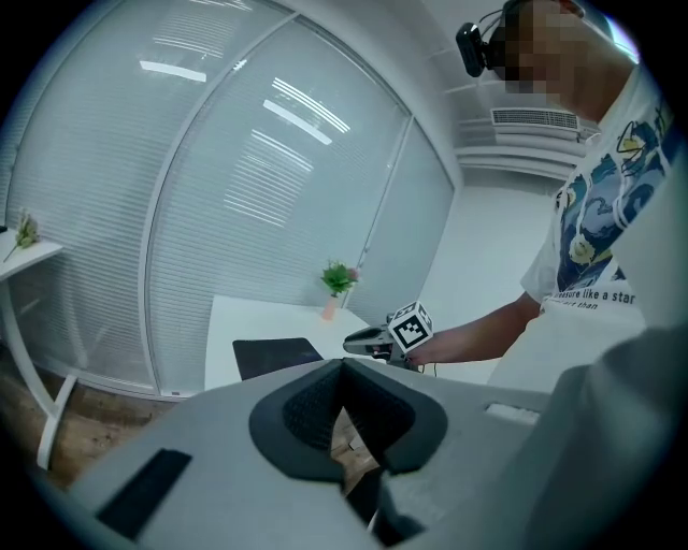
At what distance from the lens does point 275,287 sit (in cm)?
80.9

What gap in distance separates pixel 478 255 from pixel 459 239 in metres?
0.318

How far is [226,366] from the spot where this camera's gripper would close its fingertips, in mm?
414

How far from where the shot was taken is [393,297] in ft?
4.910

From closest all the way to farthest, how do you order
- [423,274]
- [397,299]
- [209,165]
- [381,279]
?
[209,165] → [381,279] → [397,299] → [423,274]

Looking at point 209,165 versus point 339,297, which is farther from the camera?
point 339,297

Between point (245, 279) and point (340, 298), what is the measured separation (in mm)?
608

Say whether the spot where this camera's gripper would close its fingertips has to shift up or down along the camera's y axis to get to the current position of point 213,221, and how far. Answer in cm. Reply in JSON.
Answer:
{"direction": "up", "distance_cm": 28.1}

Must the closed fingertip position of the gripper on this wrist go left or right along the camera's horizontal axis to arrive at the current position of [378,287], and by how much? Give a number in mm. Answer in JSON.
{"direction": "right", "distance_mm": 276}

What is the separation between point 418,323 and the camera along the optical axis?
0.902 feet

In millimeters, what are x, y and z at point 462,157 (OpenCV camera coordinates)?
(1548, -1547, 1562)

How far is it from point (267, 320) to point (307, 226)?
0.507 m

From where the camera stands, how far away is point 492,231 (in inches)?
60.86

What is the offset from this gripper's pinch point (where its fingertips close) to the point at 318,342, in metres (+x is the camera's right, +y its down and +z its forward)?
(-0.109, 0.212, 0.501)

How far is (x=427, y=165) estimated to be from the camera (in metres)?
1.261

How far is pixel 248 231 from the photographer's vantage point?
2.175 feet

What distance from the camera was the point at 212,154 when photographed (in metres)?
0.464

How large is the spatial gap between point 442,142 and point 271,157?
5.895ft

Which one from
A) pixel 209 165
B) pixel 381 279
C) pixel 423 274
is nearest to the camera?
pixel 209 165

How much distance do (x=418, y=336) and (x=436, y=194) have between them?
1.754m

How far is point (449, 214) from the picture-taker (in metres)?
1.762

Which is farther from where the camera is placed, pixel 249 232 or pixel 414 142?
pixel 414 142

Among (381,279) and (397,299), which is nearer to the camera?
(381,279)

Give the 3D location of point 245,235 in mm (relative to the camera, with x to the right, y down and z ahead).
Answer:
(-447, -180, 659)

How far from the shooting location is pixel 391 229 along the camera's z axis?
1204 millimetres

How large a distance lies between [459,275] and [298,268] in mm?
1852

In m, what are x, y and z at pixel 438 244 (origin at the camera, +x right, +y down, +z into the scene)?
(1.114, -0.369, 1.758)
